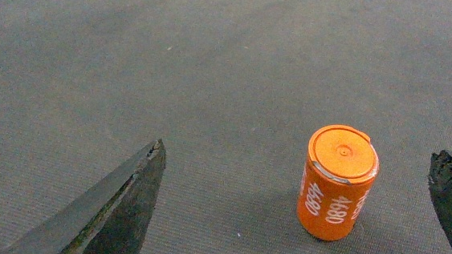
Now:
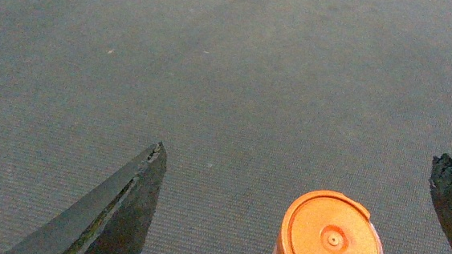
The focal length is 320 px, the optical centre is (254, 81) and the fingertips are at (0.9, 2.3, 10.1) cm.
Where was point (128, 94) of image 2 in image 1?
[186, 80]
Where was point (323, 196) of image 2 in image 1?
[338, 128]
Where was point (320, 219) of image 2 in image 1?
[335, 141]
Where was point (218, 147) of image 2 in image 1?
[259, 116]
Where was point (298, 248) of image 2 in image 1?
[319, 155]
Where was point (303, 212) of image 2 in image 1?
[323, 137]
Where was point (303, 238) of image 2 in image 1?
[323, 150]
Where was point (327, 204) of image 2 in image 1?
[340, 133]
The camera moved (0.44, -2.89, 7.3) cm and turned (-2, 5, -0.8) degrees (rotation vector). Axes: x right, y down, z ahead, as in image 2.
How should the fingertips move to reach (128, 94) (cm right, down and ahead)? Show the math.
Match in image 1: (186, 80)
Lens distortion: small
Corrected for the turn = (186, 80) rotated by (2, -5, 0.8) degrees = (156, 67)
Parallax in x = 156 - 128 = 28 px
Pixels from centre = 156 - 254 = -98 px
Depth = (focal length * move right - pixels from centre * move ahead) / parallax = (320 * 0.44 - (-98) * 7.3) / 28 = (140.8 - (-715.4)) / 28 = 856.2 / 28 = 30.6 cm
Right of the camera: about -12.2 cm
Down from the camera: about 1.3 cm
Offset = (right, down, depth) - fingertips = (-12.2, 1.3, 30.6) - (0.9, 2.3, 10.1) = (-13.1, -1.0, 20.5) cm
Would closing now pinch that exact spot? no
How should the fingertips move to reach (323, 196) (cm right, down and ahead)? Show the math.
Match in image 1: (338, 128)
Lens distortion: small
Corrected for the turn = (338, 128) rotated by (2, -5, 0.8) degrees = (308, 117)
Parallax in y = 117 - 196 = -79 px
Pixels from centre = 117 - 81 = 36 px
Depth = (focal length * move down - pixels from centre * move ahead) / parallax = (320 * (-2.89) - 36 * 7.3) / (-79) = (-924.8 - 262.8) / (-79) = -1187.6 / (-79) = 15.0 cm
Right of the camera = (x - centre x) * depth / focal length = (323 - 254) * 15.0 / 320 = 3.2 cm
Down from the camera = (y - centre y) * depth / focal length = (196 - 81) * 15.0 / 320 = 5.4 cm
Offset = (right, down, depth) - fingertips = (3.2, 5.4, 15.0) - (0.9, 2.3, 10.1) = (2.3, 3.1, 4.9) cm
Would closing now pinch that exact spot? no
